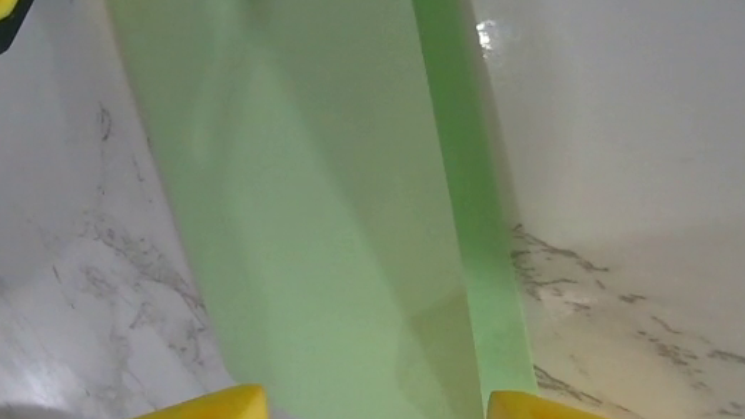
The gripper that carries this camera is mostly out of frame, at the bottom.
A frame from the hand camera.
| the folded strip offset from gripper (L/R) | Left: 1.5cm |
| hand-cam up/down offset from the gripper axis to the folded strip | Up: 3.0cm |
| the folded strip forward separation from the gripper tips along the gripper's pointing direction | 3.7cm |
